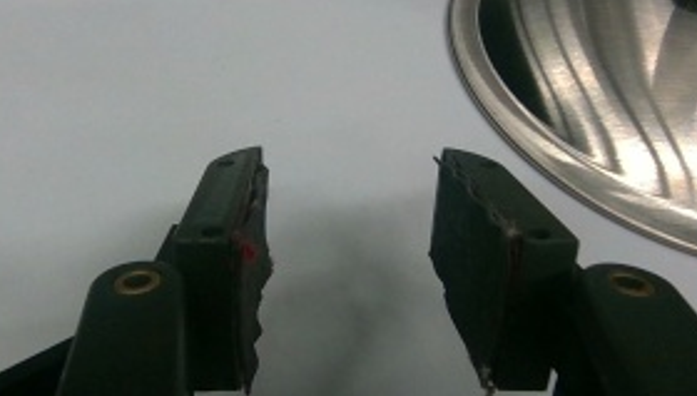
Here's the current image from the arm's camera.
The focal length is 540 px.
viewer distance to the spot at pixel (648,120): 5.9 inches
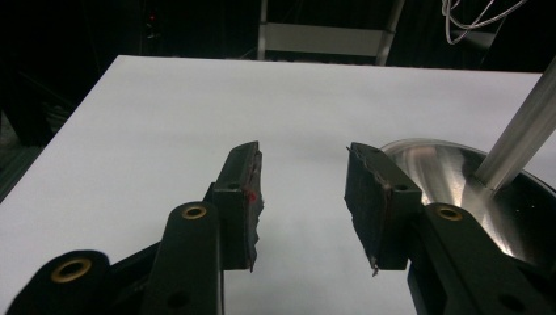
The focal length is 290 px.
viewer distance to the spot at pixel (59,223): 5.9 inches
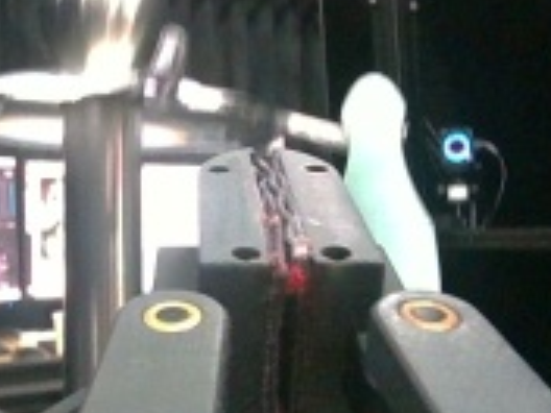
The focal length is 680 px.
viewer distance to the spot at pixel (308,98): 103.6 inches
